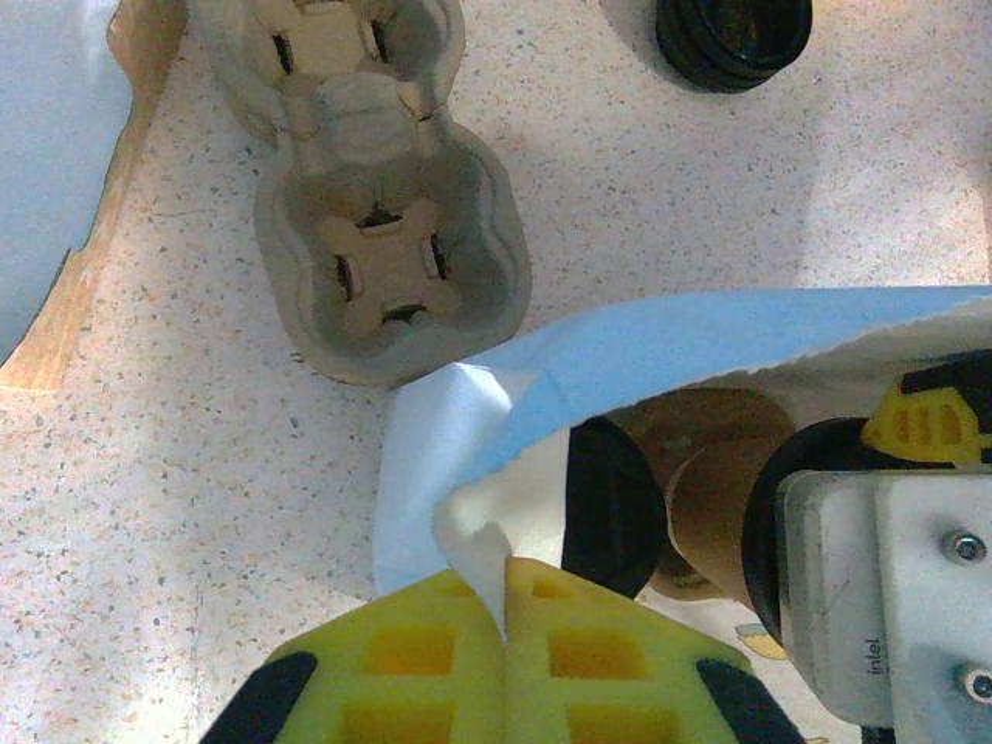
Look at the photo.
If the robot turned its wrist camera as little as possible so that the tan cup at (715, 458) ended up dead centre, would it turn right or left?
Right
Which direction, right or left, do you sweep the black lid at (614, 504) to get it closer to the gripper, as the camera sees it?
Left
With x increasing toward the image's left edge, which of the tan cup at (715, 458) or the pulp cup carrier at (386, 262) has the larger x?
The pulp cup carrier
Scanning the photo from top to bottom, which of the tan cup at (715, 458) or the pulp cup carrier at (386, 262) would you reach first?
The pulp cup carrier
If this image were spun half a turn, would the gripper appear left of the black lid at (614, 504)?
No
